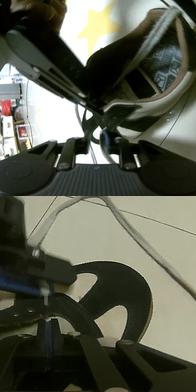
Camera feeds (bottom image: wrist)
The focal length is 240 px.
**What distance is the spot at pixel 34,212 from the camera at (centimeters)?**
about 28.4 cm

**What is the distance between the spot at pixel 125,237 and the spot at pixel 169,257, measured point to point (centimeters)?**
about 5.6 cm

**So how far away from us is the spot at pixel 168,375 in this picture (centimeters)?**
about 7.1 cm

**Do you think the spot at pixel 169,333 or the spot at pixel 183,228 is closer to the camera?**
the spot at pixel 169,333

